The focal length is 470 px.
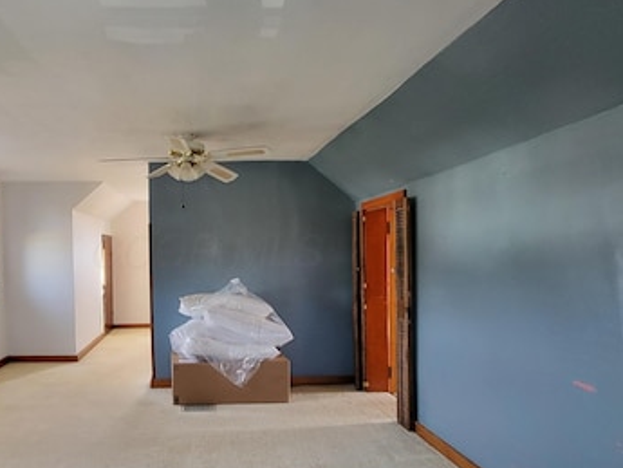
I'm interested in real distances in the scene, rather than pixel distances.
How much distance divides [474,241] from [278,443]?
191 centimetres

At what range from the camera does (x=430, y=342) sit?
12.3 feet

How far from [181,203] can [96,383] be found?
2164 mm

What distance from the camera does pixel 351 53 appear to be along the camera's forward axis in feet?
7.93

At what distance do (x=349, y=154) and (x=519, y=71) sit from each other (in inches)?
81.1

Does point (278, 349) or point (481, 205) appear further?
point (278, 349)

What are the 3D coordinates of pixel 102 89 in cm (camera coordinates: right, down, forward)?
(-122, -84, 258)

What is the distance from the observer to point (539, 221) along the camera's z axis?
8.76ft

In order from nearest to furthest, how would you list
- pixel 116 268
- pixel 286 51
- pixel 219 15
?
pixel 219 15 → pixel 286 51 → pixel 116 268

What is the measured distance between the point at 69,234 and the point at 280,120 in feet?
11.9

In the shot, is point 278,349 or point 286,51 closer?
point 286,51

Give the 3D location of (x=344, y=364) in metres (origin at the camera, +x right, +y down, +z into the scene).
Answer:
(0.28, 1.39, 5.19)

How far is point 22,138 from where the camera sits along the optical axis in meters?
3.45

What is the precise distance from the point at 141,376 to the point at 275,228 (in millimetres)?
2277

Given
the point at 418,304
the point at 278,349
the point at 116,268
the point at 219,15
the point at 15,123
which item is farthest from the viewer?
the point at 116,268

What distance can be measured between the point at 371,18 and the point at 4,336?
223 inches

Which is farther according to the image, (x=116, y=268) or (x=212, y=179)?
(x=116, y=268)

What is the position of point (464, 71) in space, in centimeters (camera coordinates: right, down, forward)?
(68, -77, 250)

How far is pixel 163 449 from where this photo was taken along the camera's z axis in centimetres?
315

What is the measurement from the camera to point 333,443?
3.51m

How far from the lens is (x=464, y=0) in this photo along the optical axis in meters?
1.99

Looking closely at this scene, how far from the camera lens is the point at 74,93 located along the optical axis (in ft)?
8.48

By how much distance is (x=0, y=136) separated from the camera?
3351 millimetres
